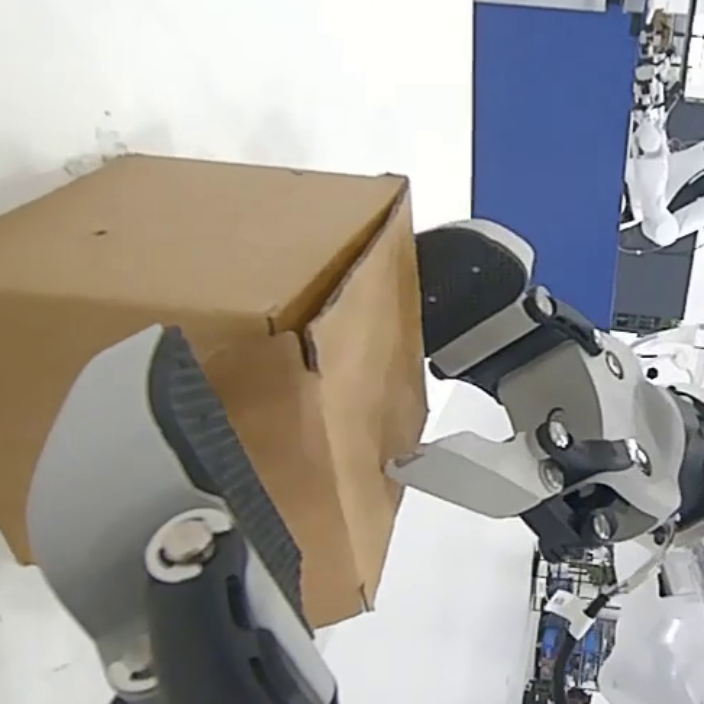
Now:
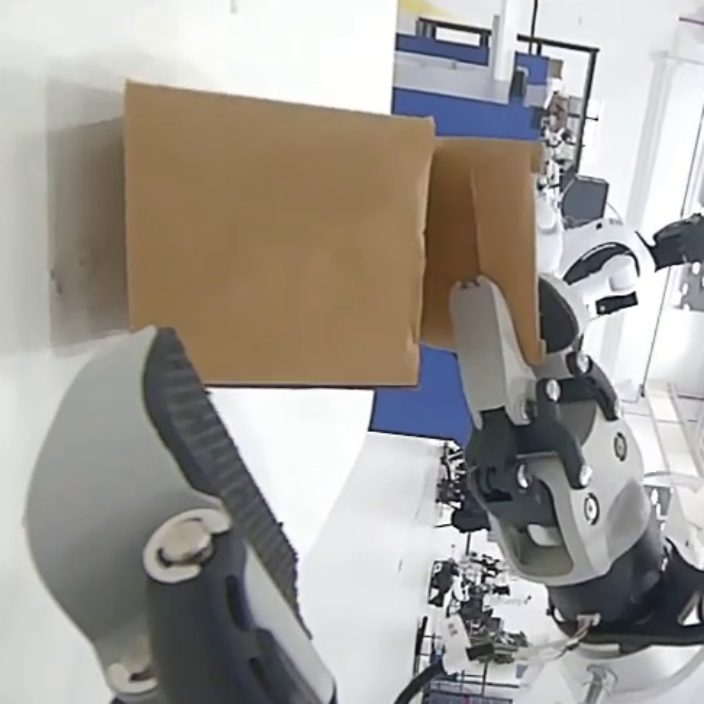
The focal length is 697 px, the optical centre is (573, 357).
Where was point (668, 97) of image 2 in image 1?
out of view
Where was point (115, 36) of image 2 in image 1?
out of view
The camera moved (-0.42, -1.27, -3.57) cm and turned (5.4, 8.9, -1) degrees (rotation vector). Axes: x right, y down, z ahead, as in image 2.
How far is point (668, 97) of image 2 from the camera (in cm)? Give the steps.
Same point in image 1: out of view, so can't triangulate
Depth ≈ 721.3 cm
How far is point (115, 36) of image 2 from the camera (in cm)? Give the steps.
Same point in image 1: out of view, so can't triangulate
Depth ≈ 20.2 cm
